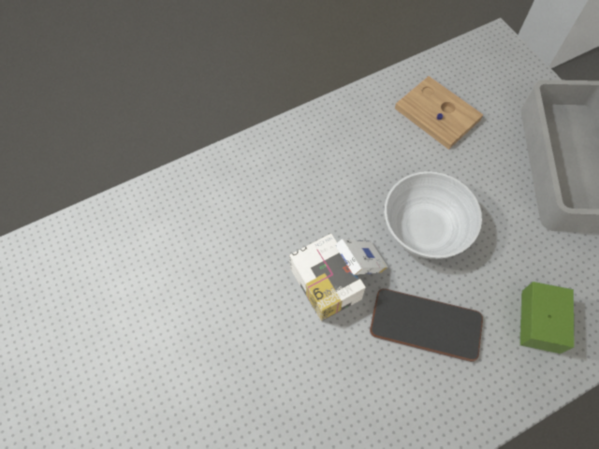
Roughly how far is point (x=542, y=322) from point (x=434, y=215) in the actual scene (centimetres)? 20.7 centimetres.
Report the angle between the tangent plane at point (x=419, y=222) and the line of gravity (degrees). 90 degrees.
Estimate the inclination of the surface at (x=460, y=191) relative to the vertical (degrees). 20 degrees.
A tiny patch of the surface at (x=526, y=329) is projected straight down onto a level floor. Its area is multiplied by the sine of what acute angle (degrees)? 0 degrees.
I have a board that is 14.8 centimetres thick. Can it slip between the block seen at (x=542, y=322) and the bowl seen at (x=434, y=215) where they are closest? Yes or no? No.
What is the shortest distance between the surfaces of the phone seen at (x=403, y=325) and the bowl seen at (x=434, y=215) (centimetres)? 5.4 centimetres.
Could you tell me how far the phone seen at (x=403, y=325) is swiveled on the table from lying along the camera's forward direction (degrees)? 73 degrees.
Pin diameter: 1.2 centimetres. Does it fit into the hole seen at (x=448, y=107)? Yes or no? Yes.
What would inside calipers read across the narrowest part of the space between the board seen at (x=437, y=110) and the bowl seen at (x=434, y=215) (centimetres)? 8.5 centimetres.
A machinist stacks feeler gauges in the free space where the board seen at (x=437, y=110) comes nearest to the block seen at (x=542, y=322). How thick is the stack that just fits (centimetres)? 24.7 centimetres.
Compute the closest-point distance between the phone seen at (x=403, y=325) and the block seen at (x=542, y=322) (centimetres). 5.1 centimetres.
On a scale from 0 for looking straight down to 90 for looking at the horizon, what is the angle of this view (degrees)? 26 degrees.
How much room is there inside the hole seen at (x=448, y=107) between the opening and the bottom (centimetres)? 1.1 centimetres.
